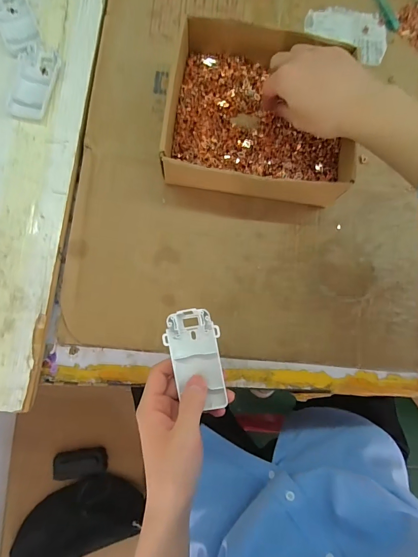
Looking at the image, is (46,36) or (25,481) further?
(25,481)

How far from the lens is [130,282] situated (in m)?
0.402

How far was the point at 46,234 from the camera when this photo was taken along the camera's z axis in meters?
0.386

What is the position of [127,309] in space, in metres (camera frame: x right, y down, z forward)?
(-0.096, 0.037, 0.395)

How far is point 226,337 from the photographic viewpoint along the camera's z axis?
396 mm

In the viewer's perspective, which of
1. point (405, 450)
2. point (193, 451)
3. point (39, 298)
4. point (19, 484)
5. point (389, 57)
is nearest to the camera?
point (193, 451)

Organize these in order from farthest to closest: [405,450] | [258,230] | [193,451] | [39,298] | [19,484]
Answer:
[19,484]
[405,450]
[258,230]
[39,298]
[193,451]

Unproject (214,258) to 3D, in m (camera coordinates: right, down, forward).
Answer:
(0.006, -0.024, 0.407)

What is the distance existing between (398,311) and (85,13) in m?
0.552

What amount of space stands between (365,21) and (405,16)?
54 millimetres

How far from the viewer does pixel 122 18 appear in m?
0.445

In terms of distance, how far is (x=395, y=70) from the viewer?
0.457 m

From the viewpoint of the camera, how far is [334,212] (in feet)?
1.387

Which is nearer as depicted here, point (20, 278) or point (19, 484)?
point (20, 278)

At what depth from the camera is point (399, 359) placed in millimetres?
400

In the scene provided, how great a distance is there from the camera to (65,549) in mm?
674

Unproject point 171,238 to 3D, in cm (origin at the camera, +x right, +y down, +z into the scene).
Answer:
(-4.5, -4.9, 41.1)

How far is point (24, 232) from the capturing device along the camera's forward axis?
387 mm

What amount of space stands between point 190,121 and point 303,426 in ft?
1.557

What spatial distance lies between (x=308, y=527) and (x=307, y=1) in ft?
2.240

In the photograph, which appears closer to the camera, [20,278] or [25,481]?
[20,278]

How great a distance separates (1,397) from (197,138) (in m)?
0.355

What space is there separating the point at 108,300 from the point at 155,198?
0.136 m
